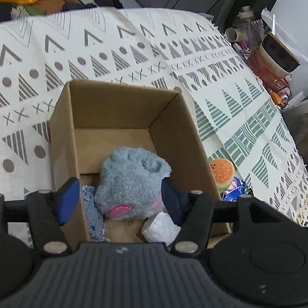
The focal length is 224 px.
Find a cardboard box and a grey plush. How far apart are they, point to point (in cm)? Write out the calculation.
Cardboard box: at (120, 111), depth: about 29.6 cm
Grey plush: at (132, 180), depth: about 21.8 cm
Gap across the image: about 7.5 cm
Depth gap = 29.6 - 21.8 = 7.8 cm
Straight-line distance = sqrt(gap across the image^2 + depth gap^2) = sqrt(7.5^2 + 7.8^2) = 10.8 cm
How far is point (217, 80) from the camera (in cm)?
50.9
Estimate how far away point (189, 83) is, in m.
0.46
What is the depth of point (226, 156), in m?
0.38
